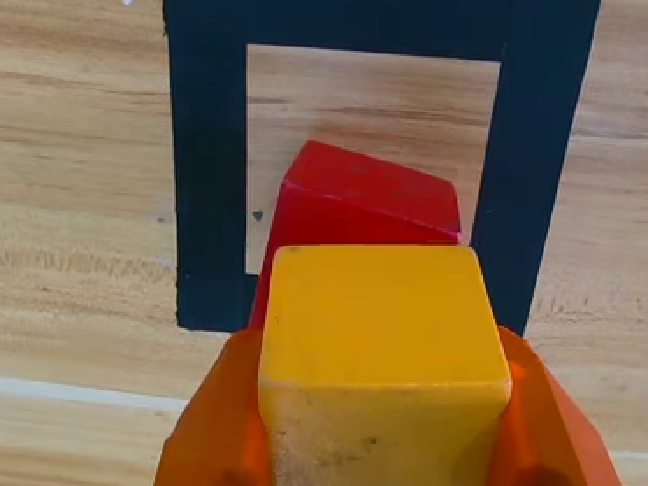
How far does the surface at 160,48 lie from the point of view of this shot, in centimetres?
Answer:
about 17.9cm
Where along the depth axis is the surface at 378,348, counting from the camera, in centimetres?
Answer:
about 11.8cm
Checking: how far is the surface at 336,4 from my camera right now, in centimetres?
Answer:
about 17.0cm
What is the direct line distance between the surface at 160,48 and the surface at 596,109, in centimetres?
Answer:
about 10.9cm
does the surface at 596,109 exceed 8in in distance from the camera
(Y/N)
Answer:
N
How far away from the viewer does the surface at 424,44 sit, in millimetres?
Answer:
about 171mm
